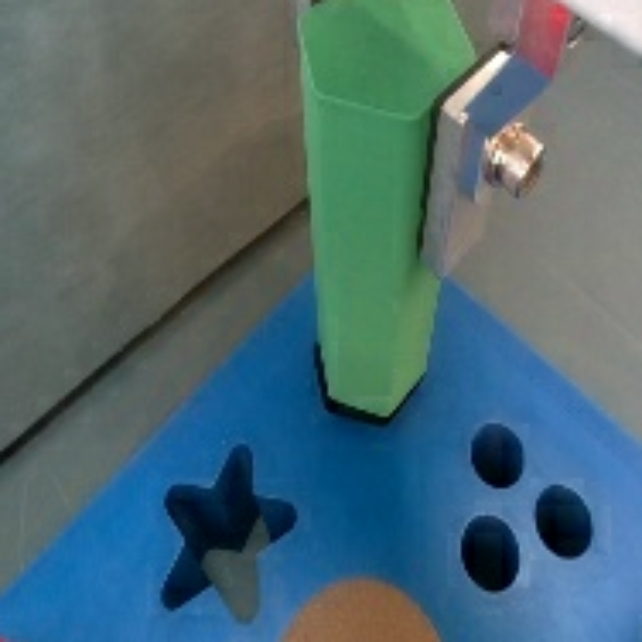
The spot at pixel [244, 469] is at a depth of 20.5 centimeters.
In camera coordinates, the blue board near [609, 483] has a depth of 17.7 centimeters.
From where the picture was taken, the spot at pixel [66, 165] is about 26.1 centimeters away.
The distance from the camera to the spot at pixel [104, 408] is 26.9 centimeters.
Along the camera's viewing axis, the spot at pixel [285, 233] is 31.1 centimeters out.
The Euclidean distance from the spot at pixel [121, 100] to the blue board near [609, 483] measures 25.1 centimeters.
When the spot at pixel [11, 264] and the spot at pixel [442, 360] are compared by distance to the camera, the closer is the spot at pixel [442, 360].
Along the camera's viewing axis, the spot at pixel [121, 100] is 26.9 centimeters out.
